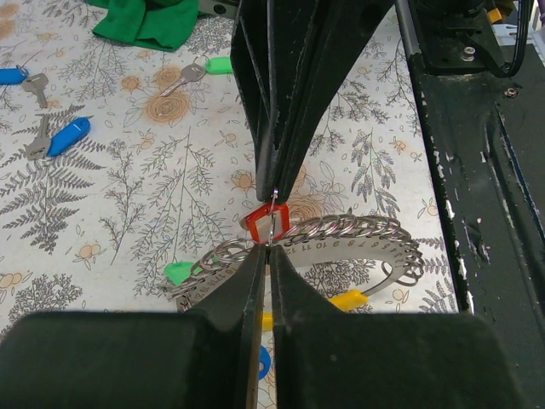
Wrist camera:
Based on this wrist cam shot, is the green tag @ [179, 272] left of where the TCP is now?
Yes.

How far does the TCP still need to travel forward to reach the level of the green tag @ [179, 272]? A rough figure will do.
About 3 centimetres.

